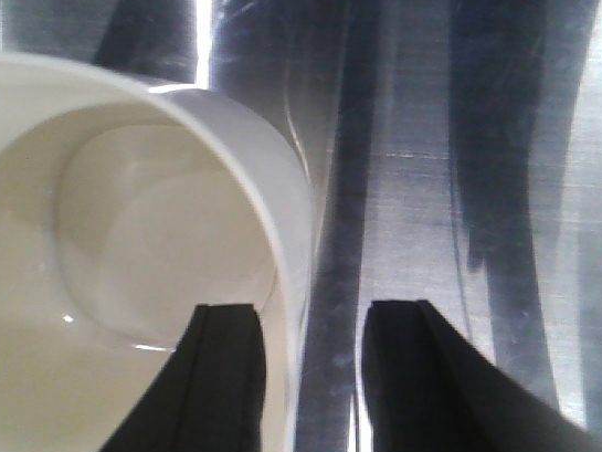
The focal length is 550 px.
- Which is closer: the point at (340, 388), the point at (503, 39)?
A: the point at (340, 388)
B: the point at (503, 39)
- B: the point at (503, 39)
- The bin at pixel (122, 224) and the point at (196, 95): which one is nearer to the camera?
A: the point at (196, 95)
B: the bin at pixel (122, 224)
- A: the point at (196, 95)
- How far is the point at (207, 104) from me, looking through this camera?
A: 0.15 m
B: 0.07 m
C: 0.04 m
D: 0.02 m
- A: 0.15 m
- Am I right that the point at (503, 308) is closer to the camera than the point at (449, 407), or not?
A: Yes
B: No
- B: No
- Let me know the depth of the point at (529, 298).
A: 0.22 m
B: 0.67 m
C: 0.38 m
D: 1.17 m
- A: 0.22 m
